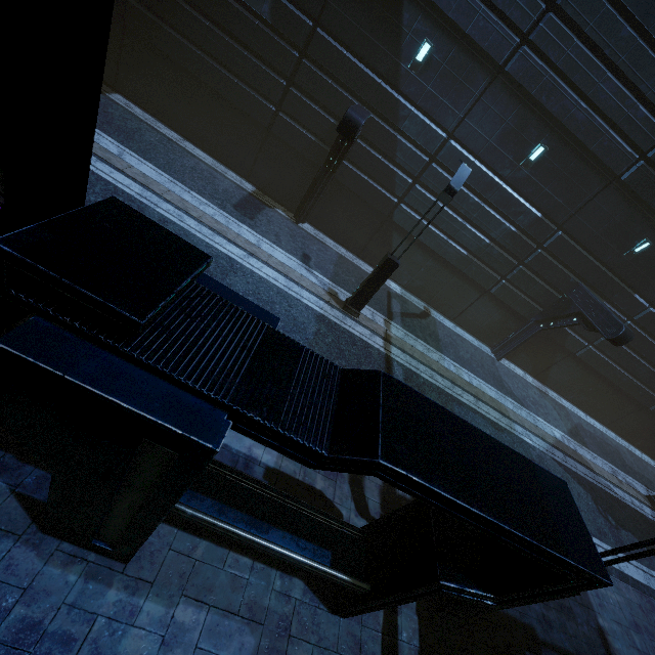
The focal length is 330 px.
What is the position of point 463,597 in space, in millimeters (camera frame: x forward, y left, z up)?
(4023, -1666, -3313)

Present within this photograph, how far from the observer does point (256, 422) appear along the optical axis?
2.63 meters

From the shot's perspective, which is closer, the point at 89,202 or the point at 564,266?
the point at 89,202

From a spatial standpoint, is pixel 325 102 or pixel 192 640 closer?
pixel 192 640

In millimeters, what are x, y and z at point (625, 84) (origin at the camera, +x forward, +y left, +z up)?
(10820, -9857, 8031)

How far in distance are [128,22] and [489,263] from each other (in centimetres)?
1673

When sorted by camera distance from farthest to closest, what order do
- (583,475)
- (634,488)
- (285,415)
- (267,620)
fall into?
1. (634,488)
2. (583,475)
3. (267,620)
4. (285,415)

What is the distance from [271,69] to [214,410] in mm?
13893

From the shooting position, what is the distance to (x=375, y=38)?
437 inches

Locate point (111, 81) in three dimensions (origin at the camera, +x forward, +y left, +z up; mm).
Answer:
(13000, 8592, 9770)

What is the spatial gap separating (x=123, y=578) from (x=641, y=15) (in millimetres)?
18156

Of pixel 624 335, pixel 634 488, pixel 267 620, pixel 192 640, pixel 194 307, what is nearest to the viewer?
pixel 194 307

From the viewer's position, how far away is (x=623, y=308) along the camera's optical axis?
15.0 meters

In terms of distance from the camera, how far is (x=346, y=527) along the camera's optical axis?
5.38 meters

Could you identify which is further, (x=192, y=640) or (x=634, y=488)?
(x=634, y=488)

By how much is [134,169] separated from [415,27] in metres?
10.2

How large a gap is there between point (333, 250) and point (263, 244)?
12.9 feet

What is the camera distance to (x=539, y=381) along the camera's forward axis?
60.1ft

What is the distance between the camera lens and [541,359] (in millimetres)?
17438

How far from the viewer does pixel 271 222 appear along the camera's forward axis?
13055mm

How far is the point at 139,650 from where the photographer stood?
12.6 feet

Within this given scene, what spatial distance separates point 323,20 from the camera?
11039mm

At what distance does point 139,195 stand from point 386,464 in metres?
10.3
